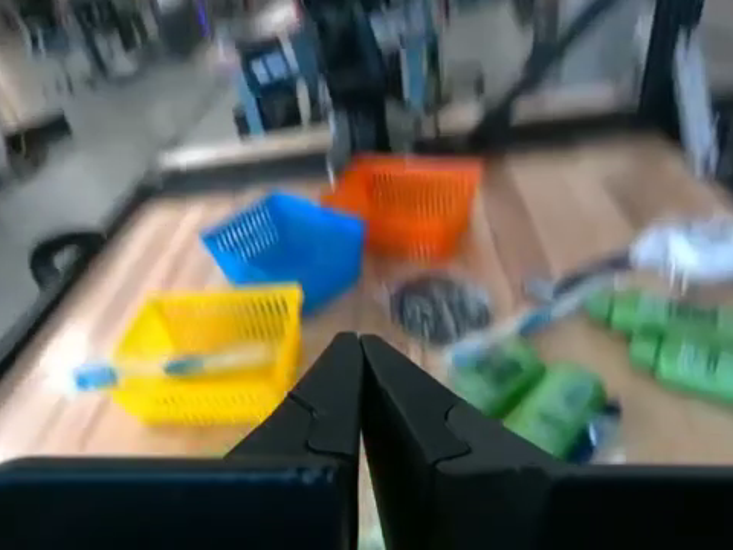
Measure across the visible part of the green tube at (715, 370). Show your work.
True span: about 3.3 cm
Edges: (710, 399), (719, 351)
Span in the image = sqrt((719 - 710)^2 + (399 - 351)^2) = 49 px
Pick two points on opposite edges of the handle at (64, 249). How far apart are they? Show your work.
True span: about 9.6 cm
Edges: (31, 273), (91, 231)
Span in the image = sqrt((91 - 31)^2 + (273 - 231)^2) = 73 px
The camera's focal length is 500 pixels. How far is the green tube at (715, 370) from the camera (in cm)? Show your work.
Depth = focal length * true span / span in the image = 500 * 3.3 / 49 = 33.7 cm
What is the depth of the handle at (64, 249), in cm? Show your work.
Depth = focal length * true span / span in the image = 500 * 9.6 / 73 = 65.8 cm
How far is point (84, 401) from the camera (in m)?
0.456
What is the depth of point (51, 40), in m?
4.674
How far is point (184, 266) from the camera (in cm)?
61.4
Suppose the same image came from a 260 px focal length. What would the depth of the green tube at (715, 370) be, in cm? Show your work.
Depth = focal length * true span / span in the image = 260 * 3.3 / 49 = 17.5 cm
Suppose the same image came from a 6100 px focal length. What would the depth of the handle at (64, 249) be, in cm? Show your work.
Depth = focal length * true span / span in the image = 6100 * 9.6 / 73 = 802.2 cm
